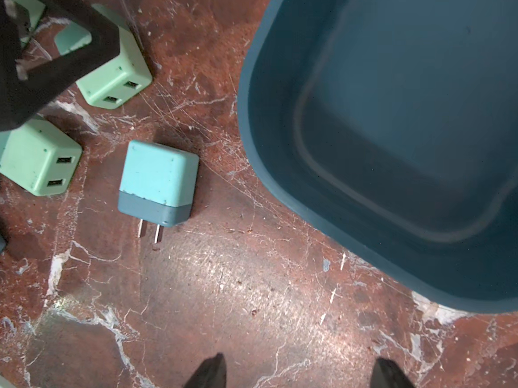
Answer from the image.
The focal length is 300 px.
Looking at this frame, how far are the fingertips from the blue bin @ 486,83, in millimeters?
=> 174 millimeters.
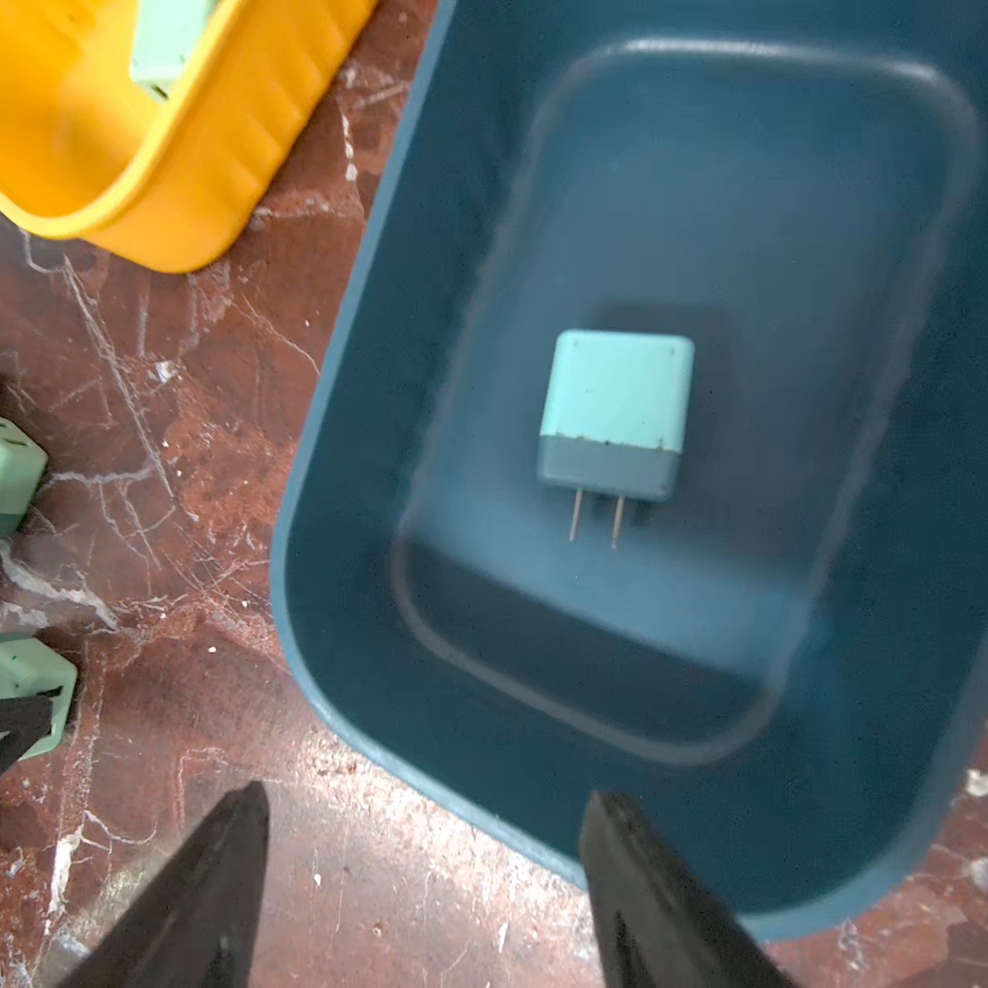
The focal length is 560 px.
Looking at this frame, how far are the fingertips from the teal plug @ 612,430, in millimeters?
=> 115 millimeters.
